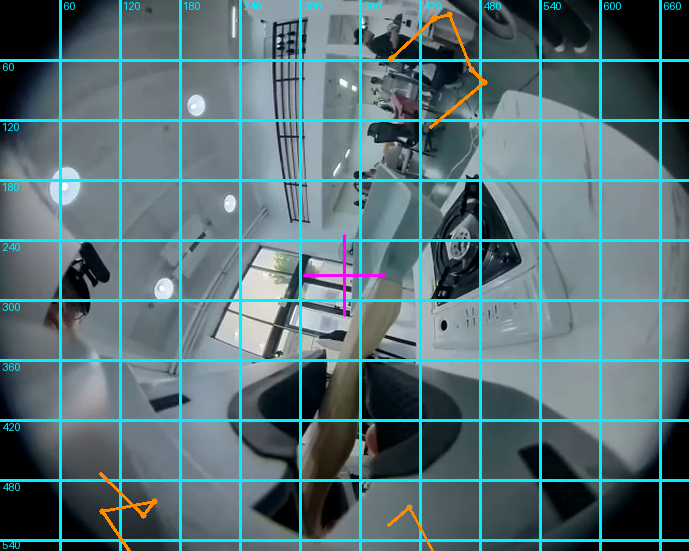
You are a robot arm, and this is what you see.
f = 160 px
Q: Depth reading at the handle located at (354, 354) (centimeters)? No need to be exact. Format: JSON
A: {"estimate_cm": 10}
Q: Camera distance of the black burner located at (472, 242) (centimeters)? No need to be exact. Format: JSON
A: {"estimate_cm": 27}
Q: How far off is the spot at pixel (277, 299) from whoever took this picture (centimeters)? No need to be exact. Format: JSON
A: {"estimate_cm": 465}
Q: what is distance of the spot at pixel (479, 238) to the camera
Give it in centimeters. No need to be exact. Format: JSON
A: {"estimate_cm": 25}
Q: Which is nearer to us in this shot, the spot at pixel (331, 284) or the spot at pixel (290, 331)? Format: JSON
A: {"estimate": "spot at pixel (290, 331)"}
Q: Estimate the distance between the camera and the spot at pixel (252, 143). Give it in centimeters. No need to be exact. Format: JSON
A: {"estimate_cm": 362}
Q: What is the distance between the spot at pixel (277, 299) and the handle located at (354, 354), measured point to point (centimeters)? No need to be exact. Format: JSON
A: {"estimate_cm": 506}
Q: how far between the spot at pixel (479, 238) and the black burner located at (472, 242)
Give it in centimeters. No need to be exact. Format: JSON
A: {"estimate_cm": 2}
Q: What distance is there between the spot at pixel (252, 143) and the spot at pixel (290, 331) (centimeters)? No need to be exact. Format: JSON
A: {"estimate_cm": 556}
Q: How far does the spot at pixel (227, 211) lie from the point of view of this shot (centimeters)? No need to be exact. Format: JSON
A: {"estimate_cm": 420}
